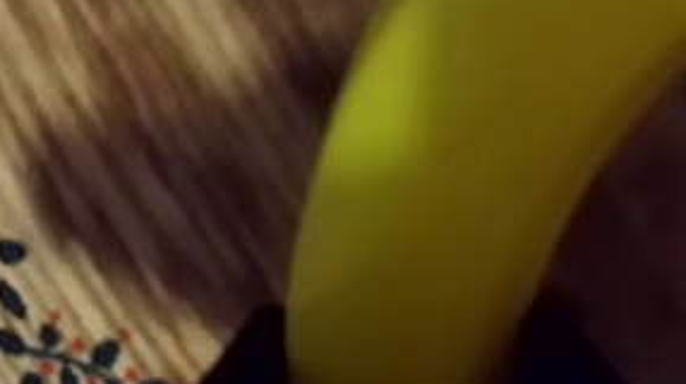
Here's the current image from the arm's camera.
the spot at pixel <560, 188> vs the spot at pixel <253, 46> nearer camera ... The spot at pixel <560, 188>.
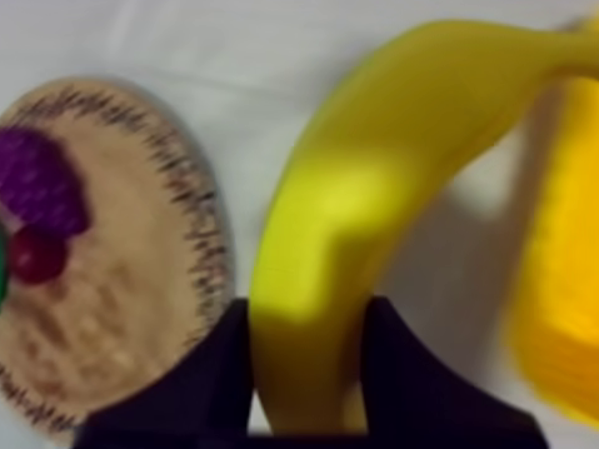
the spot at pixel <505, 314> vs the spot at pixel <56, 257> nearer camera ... The spot at pixel <505, 314>.
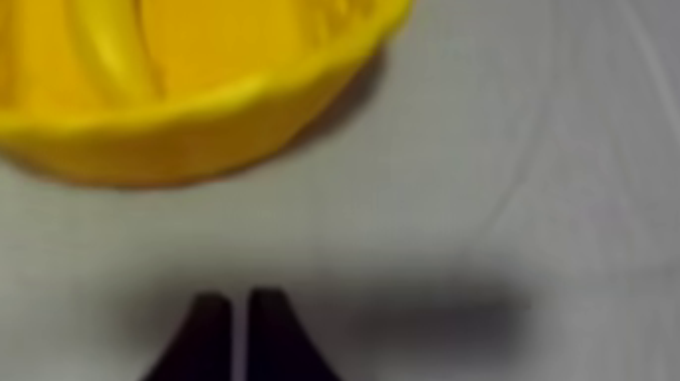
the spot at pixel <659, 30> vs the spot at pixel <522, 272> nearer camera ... The spot at pixel <522, 272>.
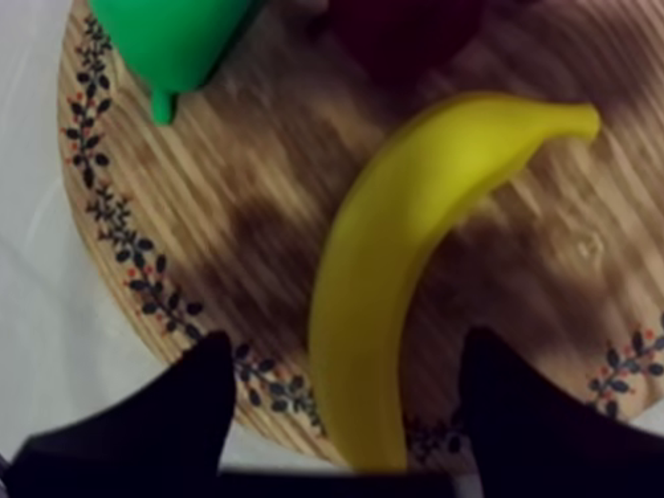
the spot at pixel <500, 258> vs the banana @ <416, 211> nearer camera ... The banana @ <416, 211>.
